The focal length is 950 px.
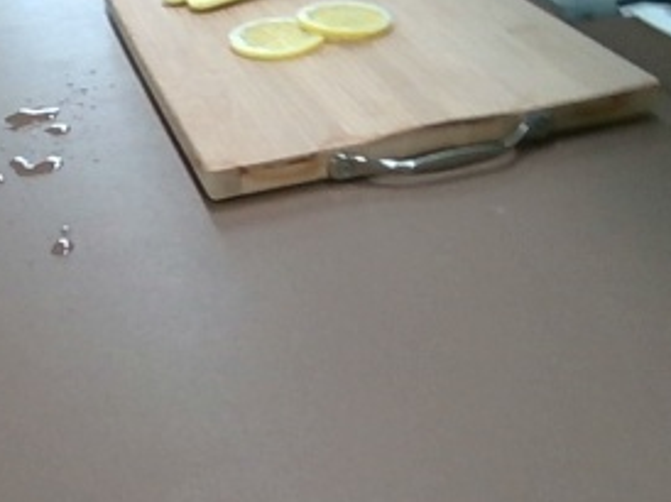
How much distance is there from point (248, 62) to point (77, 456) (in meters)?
0.31

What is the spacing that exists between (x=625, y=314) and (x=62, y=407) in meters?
0.22

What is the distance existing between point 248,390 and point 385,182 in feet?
0.54

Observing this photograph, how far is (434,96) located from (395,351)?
19.0cm

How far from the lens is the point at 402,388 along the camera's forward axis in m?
0.35

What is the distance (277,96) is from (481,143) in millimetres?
110

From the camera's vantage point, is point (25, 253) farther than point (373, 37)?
No

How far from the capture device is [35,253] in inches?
17.13

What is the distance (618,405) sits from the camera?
1.138 ft

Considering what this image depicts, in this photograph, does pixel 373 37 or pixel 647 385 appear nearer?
pixel 647 385

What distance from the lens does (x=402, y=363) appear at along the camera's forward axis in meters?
0.36

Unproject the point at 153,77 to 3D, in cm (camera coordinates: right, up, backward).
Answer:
(-10.7, 10.2, -56.0)

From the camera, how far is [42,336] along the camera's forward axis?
38.2 centimetres

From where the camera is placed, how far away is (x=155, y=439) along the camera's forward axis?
331 mm

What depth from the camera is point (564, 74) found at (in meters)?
0.54

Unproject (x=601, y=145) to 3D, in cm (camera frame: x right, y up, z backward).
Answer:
(12.9, 5.0, -50.6)

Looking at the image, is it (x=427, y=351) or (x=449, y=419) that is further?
(x=427, y=351)

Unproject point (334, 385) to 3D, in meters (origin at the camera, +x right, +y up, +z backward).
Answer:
(-0.001, -0.050, -0.356)

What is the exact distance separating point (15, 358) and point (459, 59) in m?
0.31

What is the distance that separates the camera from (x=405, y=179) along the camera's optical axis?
0.48 m

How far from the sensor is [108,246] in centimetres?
44.0

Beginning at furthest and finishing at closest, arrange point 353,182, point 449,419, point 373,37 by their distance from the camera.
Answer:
point 373,37, point 353,182, point 449,419

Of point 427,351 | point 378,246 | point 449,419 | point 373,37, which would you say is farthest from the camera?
point 373,37
